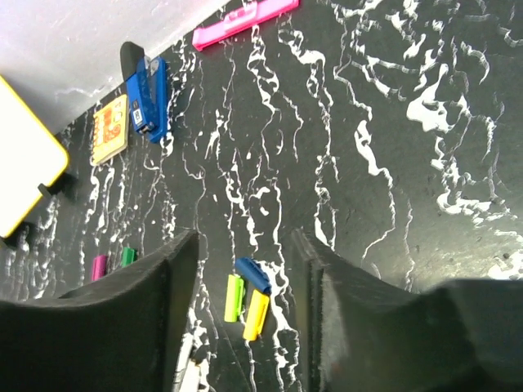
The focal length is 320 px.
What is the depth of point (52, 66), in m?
0.55
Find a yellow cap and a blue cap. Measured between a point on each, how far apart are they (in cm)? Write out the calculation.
Yellow cap: pixel (258, 306), depth ≈ 27.7 cm
Blue cap: pixel (246, 265), depth ≈ 29.6 cm
Gap across the image ≈ 3.4 cm
Depth gap = 29.6 − 27.7 = 1.9 cm
Straight-line distance = √(gap across the image² + depth gap²) = √(3.4² + 1.9²) = 3.9 cm
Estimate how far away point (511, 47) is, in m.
0.23
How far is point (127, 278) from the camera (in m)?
0.09
